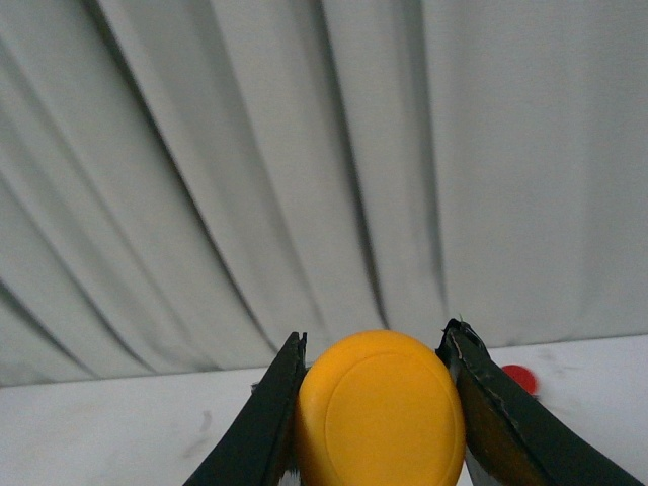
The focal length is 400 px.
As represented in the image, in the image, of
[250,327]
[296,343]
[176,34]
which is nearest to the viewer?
[296,343]

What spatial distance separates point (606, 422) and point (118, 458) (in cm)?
56.9

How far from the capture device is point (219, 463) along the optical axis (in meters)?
0.061

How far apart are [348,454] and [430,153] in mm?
318

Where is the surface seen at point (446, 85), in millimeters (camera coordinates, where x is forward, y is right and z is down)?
(315, 95, -127)

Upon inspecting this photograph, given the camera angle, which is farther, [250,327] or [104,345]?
[104,345]

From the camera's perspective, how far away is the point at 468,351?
3.36 inches

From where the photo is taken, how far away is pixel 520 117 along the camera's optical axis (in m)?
0.324

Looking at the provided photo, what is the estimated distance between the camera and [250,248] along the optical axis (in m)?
0.440

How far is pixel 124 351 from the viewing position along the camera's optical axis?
0.609 metres

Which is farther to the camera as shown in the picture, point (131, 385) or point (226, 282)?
point (131, 385)

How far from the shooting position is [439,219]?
0.382 metres

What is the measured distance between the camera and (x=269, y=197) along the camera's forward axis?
40.9cm

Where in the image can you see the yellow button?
(380, 410)

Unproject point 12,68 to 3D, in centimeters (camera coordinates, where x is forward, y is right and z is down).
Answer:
(36.3, -28.4, -16.3)

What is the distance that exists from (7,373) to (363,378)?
879mm

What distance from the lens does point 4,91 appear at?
384 mm

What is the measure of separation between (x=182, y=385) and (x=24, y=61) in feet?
1.498
